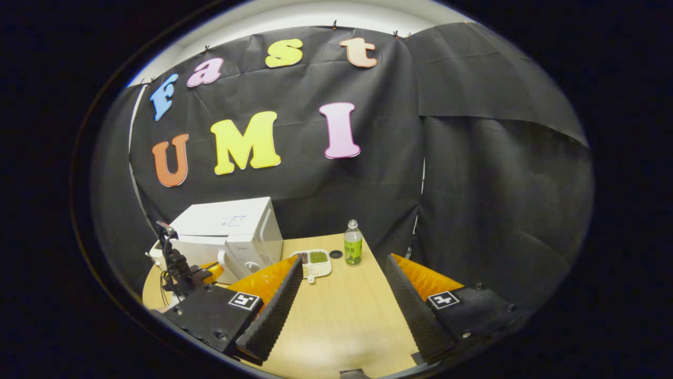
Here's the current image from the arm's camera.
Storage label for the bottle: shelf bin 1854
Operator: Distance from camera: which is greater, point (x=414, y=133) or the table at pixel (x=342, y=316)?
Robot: Point (x=414, y=133).
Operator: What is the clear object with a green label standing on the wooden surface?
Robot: It is a bottle.
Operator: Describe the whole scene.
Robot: A two-jawed gripper with black and orange fingers reaches toward a light wooden table holding a white box-like appliance, a small tray and a bottle. Behind the table hangs a black cloth decorated with large colourful letters.
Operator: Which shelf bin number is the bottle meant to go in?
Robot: Bin 1854.
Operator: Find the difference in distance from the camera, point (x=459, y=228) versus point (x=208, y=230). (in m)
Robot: 0.235 m.
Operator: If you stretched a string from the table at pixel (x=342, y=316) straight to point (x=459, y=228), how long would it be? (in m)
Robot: 0.662 m.
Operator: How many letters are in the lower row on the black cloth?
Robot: There are three letters in the lower row.
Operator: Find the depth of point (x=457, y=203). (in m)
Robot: 0.643 m.
